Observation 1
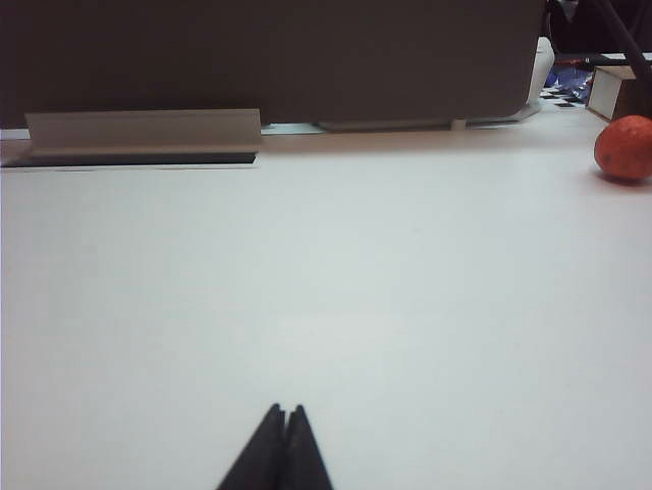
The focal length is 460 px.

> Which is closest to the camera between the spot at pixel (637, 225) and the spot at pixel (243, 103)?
spot at pixel (637, 225)
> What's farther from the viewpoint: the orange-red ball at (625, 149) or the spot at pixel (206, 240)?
orange-red ball at (625, 149)
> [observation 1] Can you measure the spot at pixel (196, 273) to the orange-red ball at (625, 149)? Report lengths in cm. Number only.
50.4
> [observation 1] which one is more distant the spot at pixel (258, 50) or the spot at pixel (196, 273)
spot at pixel (258, 50)
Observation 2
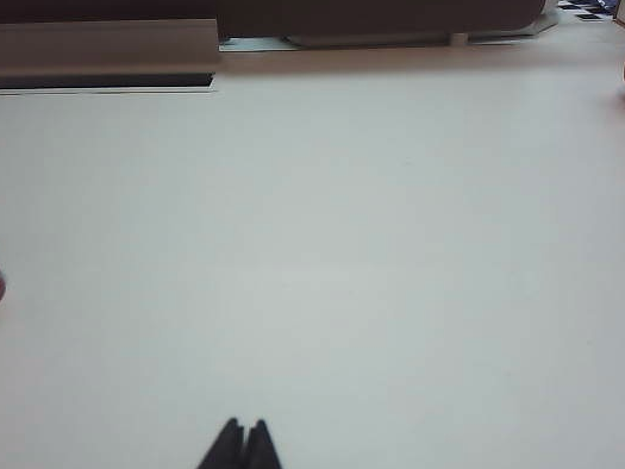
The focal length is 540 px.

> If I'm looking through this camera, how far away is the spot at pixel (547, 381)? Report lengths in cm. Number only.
27.2
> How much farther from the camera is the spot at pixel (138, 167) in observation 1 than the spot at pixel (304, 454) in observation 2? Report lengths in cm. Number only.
43.0
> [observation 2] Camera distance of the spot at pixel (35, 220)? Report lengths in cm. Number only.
40.3
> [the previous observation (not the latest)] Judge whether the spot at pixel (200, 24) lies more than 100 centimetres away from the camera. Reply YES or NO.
NO.
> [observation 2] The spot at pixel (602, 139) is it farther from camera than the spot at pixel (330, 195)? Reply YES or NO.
YES.
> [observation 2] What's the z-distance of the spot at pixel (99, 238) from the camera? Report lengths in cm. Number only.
38.1
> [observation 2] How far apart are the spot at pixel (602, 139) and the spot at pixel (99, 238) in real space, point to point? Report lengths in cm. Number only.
44.3
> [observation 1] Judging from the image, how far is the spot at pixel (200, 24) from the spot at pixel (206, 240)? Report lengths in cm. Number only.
39.3
